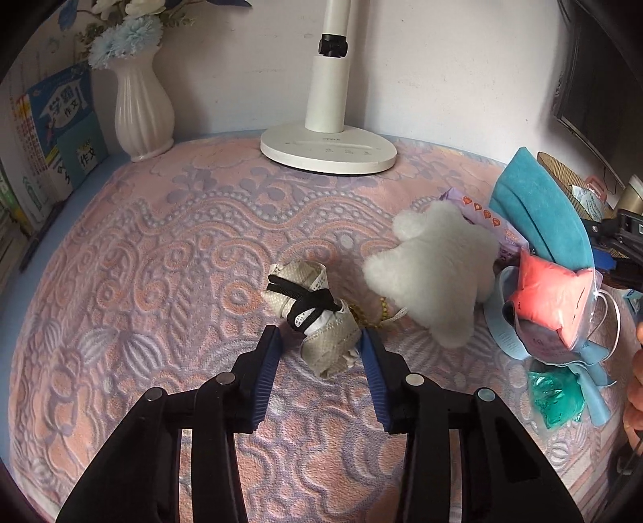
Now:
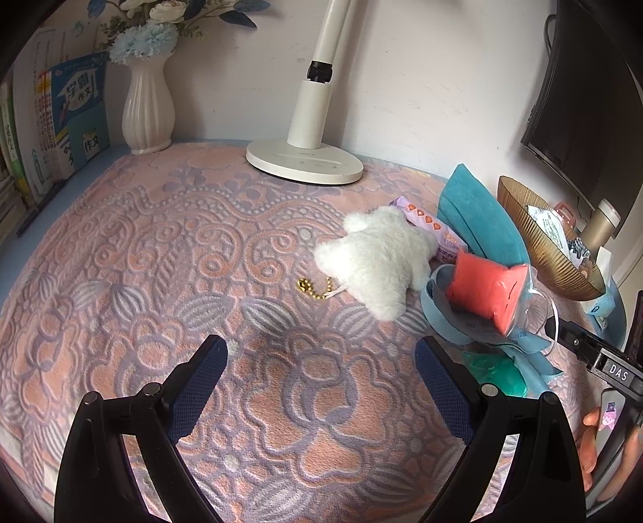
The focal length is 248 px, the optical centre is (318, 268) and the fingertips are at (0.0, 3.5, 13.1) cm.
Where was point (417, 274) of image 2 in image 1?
[484, 287]
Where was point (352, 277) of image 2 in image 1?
[414, 298]
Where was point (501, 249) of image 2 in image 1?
[568, 248]
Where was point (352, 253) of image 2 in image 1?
[412, 268]
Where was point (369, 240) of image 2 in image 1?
[430, 250]
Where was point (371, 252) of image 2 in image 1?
[436, 265]
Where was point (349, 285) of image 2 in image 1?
[411, 308]
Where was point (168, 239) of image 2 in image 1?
[179, 266]
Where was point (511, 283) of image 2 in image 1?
[580, 291]
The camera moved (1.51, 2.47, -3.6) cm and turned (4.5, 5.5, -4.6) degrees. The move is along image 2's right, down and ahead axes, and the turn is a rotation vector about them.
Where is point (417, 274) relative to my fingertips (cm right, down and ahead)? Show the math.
Same point in image 1: (484, 287)
Lens distortion: large, but it has little effect on this depth
With the camera's turn undone = (484, 287) rotated by (-4.5, -5.5, 4.6) degrees = (450, 317)
Disparity in y = 317 - 274 = 43 px
Pixels from centre = 317 - 268 = 49 px
Depth = (focal length * move down - pixels from centre * move ahead) / disparity = (248 * 2.47 - 49 * (-3.6)) / 43 = (612.56 - (-176.4)) / 43 = 788.96 / 43 = 18.3 cm
Right of the camera ≈ 7.7 cm
Down from the camera ≈ 0.5 cm
Offset = (right, down, depth) - fingertips = (7.7, 0.5, 18.3) - (0.0, 3.5, 13.1) = (7.7, -3.0, 5.2) cm
Between the fingers? no
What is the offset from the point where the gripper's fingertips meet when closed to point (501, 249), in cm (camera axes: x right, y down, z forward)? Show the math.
Same point in image 1: (568, 248)
Lens distortion: too large to triangulate
Depth ≈ 15.7 cm
Right of the camera ≈ 14.5 cm
Down from the camera ≈ -1.5 cm
Offset = (right, down, depth) - fingertips = (14.5, -1.5, 15.7) - (0.0, 3.5, 13.1) = (14.5, -5.0, 2.6) cm
Between the fingers? no
